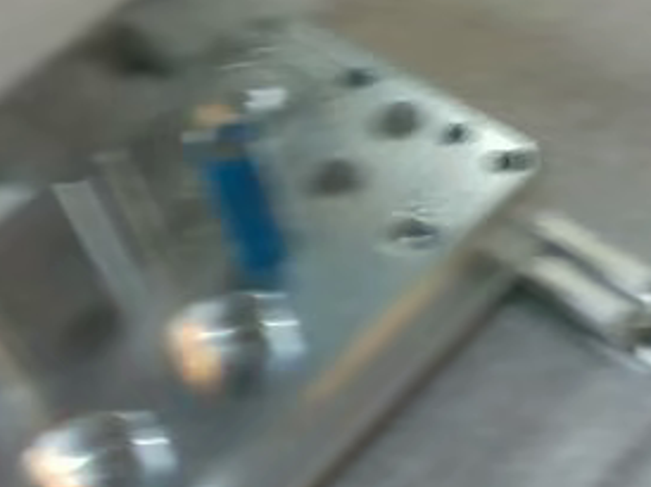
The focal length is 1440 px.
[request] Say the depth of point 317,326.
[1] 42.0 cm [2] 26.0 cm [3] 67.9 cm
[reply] 1
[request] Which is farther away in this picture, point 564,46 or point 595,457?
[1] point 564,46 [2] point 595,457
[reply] 1
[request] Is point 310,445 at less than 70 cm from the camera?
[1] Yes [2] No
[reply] 1
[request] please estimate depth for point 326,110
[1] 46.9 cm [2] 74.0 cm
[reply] 1
